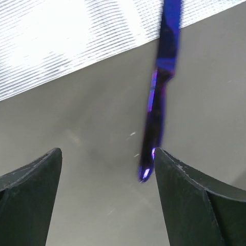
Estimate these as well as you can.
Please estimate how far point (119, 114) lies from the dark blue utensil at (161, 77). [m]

0.051 meters

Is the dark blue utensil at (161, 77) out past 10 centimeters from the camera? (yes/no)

Yes

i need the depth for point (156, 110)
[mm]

186 millimeters

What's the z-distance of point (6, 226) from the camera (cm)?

6.6 centimeters

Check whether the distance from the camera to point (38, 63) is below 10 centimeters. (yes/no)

No

